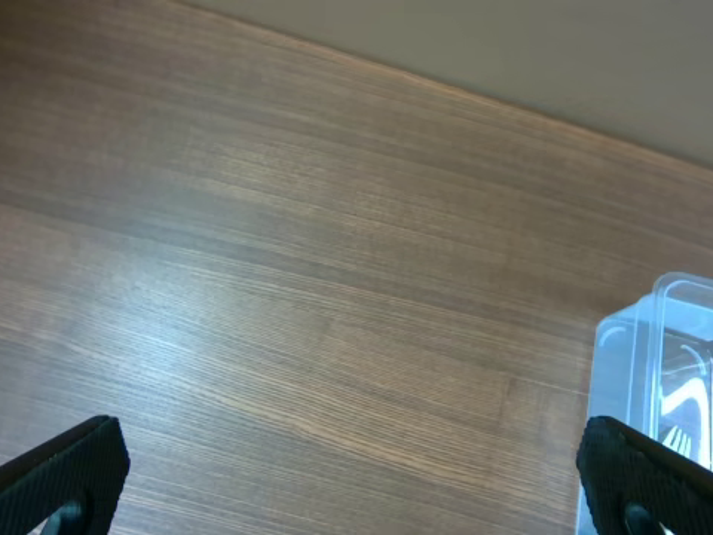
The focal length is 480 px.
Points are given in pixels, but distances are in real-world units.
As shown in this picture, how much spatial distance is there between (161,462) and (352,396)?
0.522 ft

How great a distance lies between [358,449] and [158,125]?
0.357m

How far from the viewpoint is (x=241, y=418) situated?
391 millimetres

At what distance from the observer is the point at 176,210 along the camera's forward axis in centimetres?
44.5

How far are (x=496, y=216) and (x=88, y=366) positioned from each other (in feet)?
1.271

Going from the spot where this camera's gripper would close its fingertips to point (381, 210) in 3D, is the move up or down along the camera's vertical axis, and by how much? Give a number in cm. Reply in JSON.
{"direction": "up", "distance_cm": 8.8}

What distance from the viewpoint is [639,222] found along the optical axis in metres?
0.479

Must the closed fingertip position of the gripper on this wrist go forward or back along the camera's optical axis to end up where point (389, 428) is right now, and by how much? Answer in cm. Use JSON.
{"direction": "forward", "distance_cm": 30.2}

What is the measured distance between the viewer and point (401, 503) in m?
0.379

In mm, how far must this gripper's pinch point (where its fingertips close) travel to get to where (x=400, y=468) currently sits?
321

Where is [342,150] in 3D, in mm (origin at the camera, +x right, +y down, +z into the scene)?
(-14, -116, 479)

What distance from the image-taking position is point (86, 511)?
0.083m

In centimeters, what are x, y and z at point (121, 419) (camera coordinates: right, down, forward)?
(-18.8, 12.2, 38.3)

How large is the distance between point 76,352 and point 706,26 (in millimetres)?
575

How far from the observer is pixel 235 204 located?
452 mm

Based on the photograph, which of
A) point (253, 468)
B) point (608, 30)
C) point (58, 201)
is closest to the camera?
point (253, 468)

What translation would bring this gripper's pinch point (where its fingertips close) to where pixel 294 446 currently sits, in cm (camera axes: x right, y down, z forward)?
(-4.9, 11.0, 29.1)

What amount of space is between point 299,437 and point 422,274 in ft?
0.583

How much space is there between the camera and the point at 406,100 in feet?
1.657

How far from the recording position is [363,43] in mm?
505

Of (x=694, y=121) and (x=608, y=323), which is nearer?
(x=608, y=323)

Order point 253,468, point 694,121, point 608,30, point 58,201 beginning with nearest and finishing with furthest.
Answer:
point 253,468 → point 608,30 → point 58,201 → point 694,121

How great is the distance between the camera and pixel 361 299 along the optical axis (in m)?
0.431

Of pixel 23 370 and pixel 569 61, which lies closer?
pixel 23 370

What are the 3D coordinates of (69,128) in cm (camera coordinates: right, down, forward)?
(-27.8, -13.5, 46.4)

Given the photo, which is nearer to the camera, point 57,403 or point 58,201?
point 57,403

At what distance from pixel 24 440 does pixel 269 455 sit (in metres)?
0.191
